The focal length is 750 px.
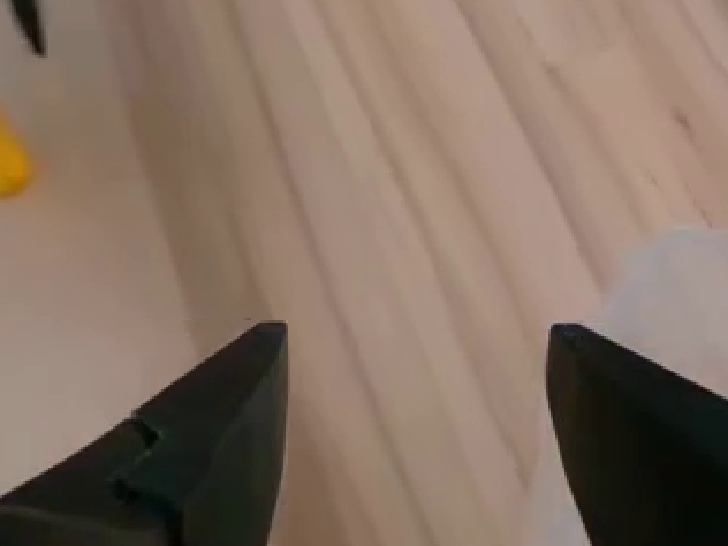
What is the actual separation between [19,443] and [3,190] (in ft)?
0.29

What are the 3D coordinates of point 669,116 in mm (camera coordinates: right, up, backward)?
(125, 64, -303)

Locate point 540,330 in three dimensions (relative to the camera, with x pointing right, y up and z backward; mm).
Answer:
(63, -20, -271)

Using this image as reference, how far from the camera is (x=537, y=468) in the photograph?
25.6 cm

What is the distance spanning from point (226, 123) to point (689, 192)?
0.18 m

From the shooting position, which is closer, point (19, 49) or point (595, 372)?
point (595, 372)

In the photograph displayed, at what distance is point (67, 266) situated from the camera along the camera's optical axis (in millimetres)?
264

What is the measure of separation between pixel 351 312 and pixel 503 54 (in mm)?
127

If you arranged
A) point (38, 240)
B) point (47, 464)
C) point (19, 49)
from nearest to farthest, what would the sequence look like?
point (47, 464) < point (38, 240) < point (19, 49)

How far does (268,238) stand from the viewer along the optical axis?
0.896 feet

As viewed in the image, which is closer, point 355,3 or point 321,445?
point 321,445

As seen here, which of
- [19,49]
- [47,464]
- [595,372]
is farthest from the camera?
[19,49]

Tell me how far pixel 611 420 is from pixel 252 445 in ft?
0.13

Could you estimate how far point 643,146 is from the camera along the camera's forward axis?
298mm

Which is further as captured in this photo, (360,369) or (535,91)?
(535,91)

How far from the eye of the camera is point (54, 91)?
284mm

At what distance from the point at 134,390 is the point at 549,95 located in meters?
0.20

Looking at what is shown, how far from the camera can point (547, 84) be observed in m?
0.30

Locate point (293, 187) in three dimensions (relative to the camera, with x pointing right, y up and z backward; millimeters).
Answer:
(-26, 32, -280)

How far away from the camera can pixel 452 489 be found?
0.827 feet

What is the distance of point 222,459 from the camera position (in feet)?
0.23

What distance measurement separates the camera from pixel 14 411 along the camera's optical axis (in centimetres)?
24.8

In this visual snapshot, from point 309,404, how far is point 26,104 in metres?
0.16
